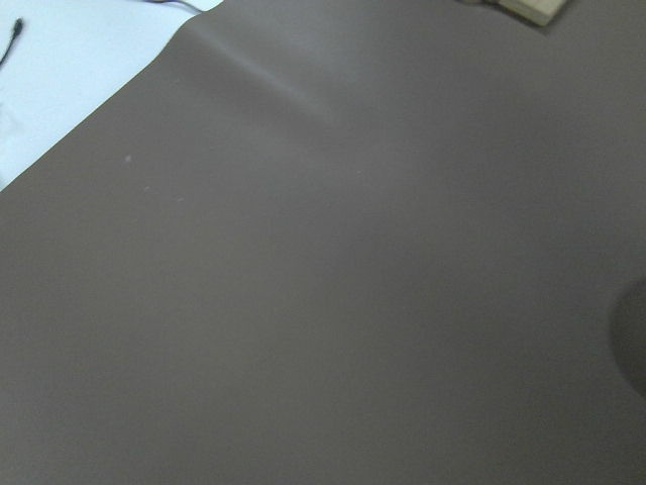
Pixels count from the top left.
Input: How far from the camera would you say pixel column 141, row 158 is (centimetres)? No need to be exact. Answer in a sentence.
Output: Pixel column 141, row 158 has a depth from the camera of 49 cm.
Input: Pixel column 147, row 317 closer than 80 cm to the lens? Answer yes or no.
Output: yes
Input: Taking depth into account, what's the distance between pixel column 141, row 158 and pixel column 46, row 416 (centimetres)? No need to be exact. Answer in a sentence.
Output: The distance from pixel column 141, row 158 to pixel column 46, row 416 is 26 cm.
